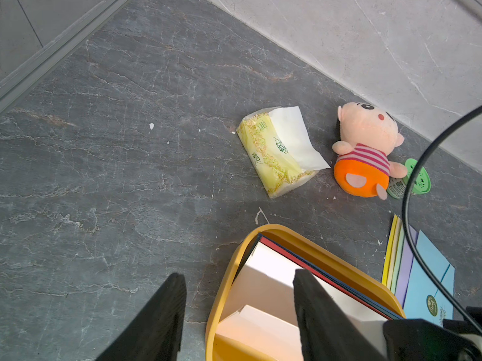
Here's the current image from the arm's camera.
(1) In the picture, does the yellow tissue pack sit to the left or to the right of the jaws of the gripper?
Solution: Right
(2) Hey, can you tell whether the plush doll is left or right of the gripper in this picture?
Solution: Right
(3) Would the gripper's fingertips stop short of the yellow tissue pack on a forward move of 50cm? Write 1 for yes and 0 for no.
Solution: 0
